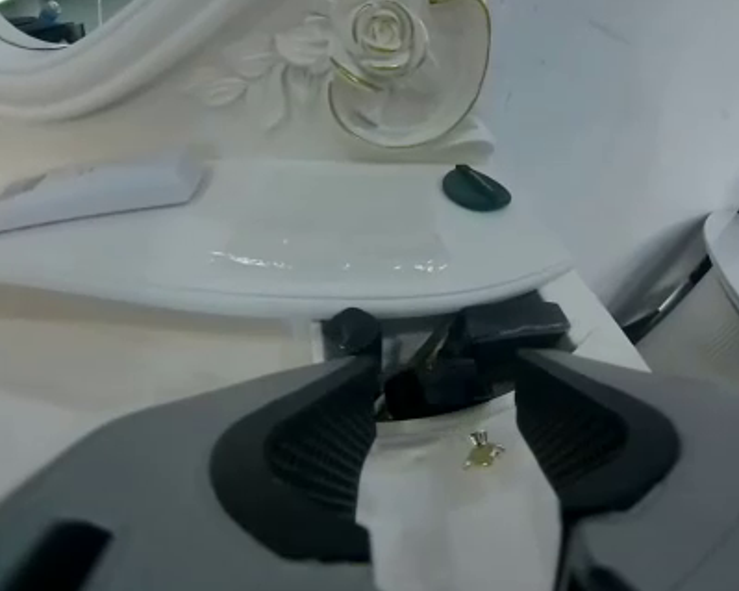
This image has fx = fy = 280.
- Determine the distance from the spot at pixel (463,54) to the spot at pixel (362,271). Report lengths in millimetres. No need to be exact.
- 166 millimetres
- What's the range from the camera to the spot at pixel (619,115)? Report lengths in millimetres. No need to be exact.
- 209 millimetres
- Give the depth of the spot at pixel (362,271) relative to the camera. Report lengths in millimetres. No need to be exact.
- 141 millimetres
